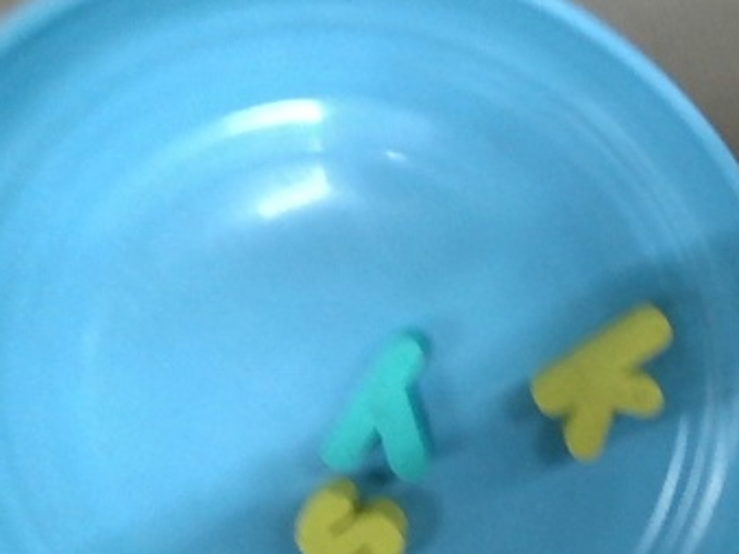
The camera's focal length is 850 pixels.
<question>What's the distance from my viewpoint to the blue plate at (33, 212)? Answer in centimeters. Round it. Leave out the unit.</question>
<answer>18</answer>
<question>How far is the point at (277, 312) from where the picture was taken? Answer in centimeters. Round it. Leave out the unit.</question>
<answer>19</answer>
<question>the depth at the point at (356, 302)? Answer in centimeters. Round it. Leave out the unit.</question>
<answer>18</answer>
<question>camera to the point at (219, 66) distance pls
Answer in centimeters. Round it. Leave out the unit.</question>
<answer>17</answer>
<question>depth from camera for the point at (68, 210)
Answer in centimeters. Round it. Leave out the unit.</question>
<answer>18</answer>
<question>Work out how far the point at (711, 27) is from the camera's viewpoint. Answer in centimeters. Round it. Leave out the unit.</question>
<answer>17</answer>
<question>Find the depth of the point at (622, 164). Answer in centimeters. Round it. Leave out the unit.</question>
<answer>17</answer>
